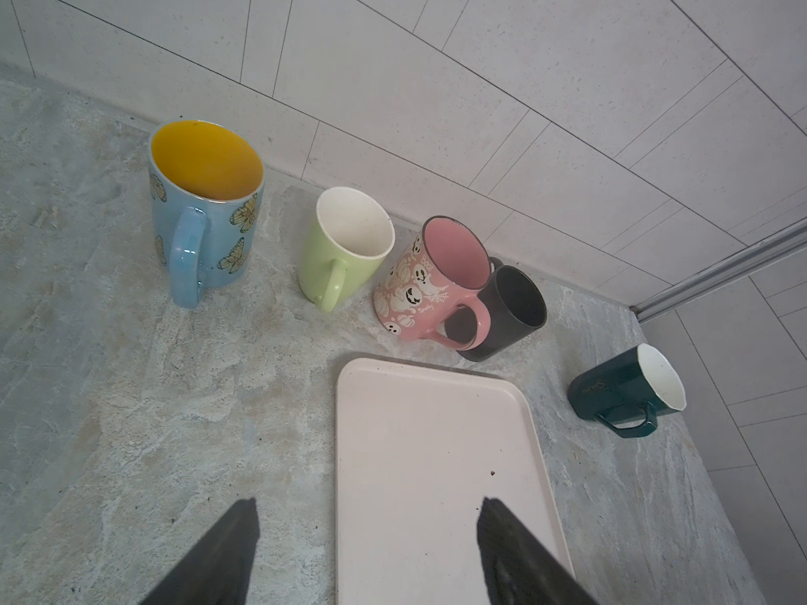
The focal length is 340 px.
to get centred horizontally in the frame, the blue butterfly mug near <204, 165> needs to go right.
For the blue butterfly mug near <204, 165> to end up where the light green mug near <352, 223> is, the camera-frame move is 12.8 cm to the right, 3.3 cm down and 5.9 cm forward.
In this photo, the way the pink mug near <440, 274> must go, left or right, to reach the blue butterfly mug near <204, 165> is left.
